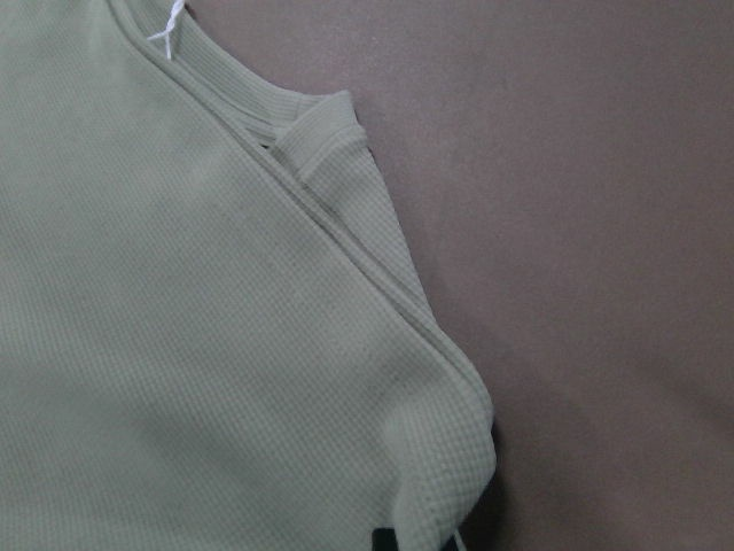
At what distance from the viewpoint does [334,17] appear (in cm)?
22.6

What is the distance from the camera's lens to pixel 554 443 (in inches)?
6.21

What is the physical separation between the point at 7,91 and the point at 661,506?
32.1 cm

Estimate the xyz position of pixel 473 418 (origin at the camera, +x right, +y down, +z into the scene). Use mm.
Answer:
(30, 41, 151)

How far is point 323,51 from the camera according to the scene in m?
0.22

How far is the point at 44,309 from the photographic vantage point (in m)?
0.21

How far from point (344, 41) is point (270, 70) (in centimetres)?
3.4

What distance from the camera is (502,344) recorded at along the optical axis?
0.17 meters

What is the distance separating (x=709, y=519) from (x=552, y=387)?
0.05 metres

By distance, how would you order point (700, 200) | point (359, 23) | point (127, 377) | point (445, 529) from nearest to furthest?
1. point (445, 529)
2. point (700, 200)
3. point (127, 377)
4. point (359, 23)

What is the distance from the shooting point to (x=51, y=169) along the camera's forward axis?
23.5cm

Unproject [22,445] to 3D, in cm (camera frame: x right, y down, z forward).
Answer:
(-12.8, 6.4, 19.6)

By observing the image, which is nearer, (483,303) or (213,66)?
(483,303)

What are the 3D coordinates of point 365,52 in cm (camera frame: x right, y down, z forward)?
(-0.1, -9.1, 21.7)

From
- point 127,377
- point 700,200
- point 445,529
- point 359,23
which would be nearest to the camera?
point 445,529

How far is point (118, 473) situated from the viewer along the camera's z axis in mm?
183

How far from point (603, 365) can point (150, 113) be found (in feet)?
0.66

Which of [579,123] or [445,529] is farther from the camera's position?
[579,123]

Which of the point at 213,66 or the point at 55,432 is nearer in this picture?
the point at 55,432

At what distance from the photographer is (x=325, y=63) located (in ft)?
0.72

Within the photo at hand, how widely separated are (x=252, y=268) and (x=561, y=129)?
0.12 m

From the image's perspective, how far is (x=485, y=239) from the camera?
0.18 metres

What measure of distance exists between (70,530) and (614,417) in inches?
7.18
